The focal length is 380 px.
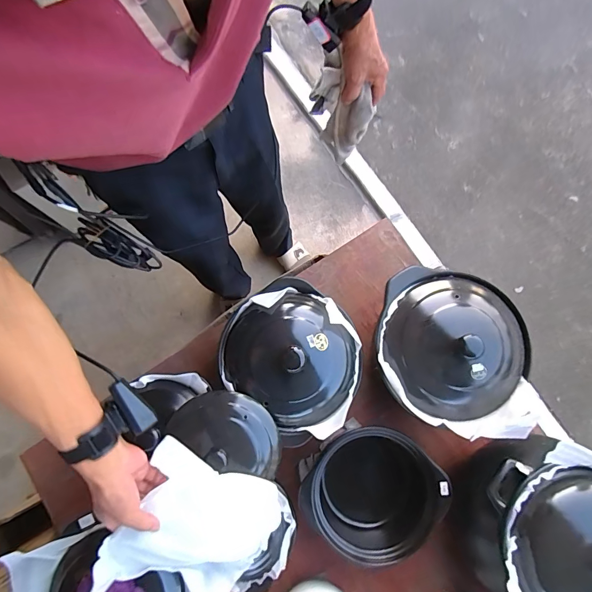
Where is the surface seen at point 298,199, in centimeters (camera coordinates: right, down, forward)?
(1.1, -36.0, 140.8)

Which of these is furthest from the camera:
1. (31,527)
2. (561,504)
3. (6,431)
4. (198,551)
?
(6,431)

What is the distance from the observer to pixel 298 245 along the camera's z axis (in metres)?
1.323

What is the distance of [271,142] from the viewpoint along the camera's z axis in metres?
0.668

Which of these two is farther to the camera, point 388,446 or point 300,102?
point 300,102

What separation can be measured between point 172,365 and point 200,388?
11.1cm

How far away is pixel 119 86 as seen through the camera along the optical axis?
0.824 ft

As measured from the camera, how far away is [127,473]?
0.462 metres

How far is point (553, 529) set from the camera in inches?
22.83

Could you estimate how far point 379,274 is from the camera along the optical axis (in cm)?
82.1

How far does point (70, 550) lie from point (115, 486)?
31.3 centimetres

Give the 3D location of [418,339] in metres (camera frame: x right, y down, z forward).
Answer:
(0.213, 0.076, 0.657)

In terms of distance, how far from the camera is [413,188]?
1400 mm

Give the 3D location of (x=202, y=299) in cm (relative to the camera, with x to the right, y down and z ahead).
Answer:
(-32.5, 1.2, 131.5)

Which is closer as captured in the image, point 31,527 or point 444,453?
point 444,453

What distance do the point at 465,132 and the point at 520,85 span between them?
299 mm

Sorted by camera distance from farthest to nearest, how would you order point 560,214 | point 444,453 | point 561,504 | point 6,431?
point 560,214
point 6,431
point 444,453
point 561,504

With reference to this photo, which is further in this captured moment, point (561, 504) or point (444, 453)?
point (444, 453)

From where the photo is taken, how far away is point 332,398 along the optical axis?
0.672 meters

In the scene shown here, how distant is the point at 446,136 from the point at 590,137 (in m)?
0.532

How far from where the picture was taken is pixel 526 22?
152.8 centimetres

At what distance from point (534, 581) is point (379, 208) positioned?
1110mm

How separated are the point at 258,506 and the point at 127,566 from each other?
201 millimetres
